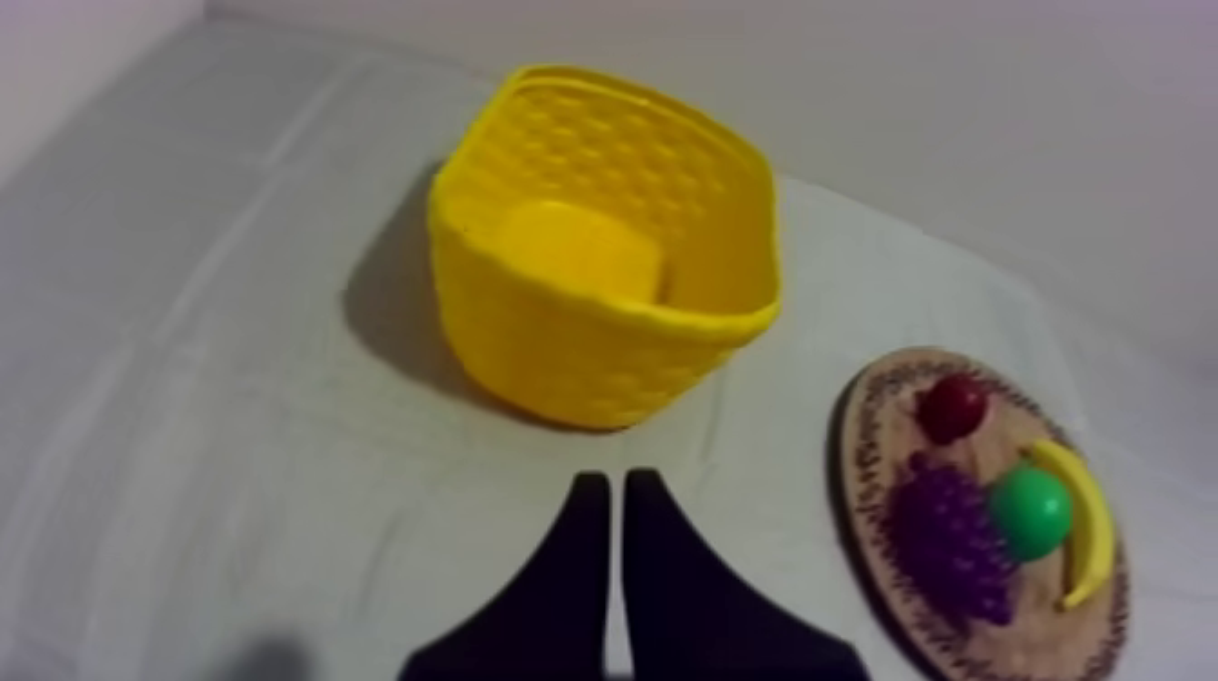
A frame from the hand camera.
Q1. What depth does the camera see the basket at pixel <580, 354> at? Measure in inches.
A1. About 13.8 in

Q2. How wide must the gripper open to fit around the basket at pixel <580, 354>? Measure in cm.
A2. About 18.3 cm

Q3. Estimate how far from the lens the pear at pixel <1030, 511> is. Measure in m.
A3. About 0.420 m

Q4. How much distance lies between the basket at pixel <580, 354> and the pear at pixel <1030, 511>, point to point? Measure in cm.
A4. About 33.9 cm

